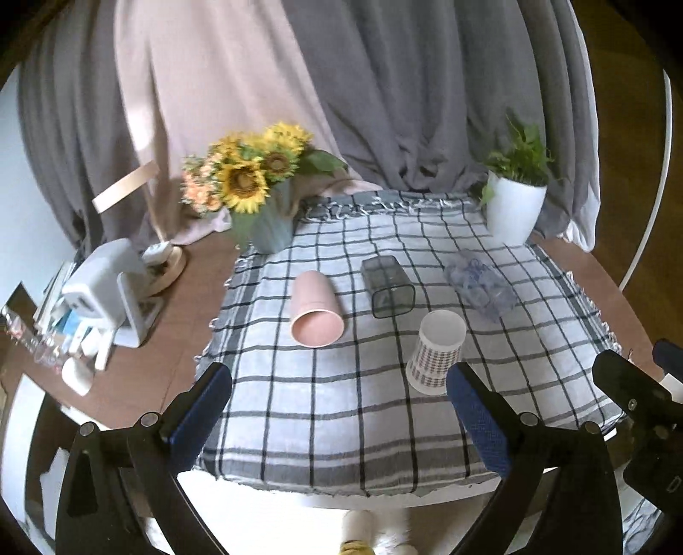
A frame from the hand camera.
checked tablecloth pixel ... x=341, y=410
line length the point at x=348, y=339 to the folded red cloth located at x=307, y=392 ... Not in view
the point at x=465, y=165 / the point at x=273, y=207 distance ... 464 millimeters
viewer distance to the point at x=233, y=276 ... 527 millimeters
